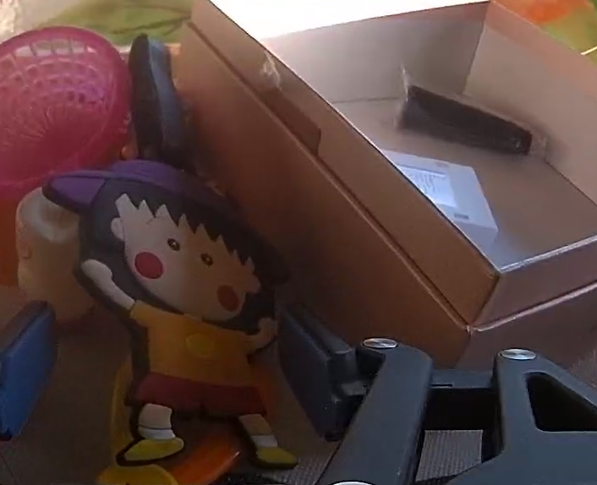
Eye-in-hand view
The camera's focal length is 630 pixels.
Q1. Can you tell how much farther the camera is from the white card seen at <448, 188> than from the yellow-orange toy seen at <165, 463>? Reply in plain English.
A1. The white card seen at <448, 188> is farther by 11.8 cm.

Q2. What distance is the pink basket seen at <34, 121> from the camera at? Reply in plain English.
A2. It's about 20.7 cm away.

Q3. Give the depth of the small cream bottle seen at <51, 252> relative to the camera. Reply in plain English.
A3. The depth is 16.2 cm.

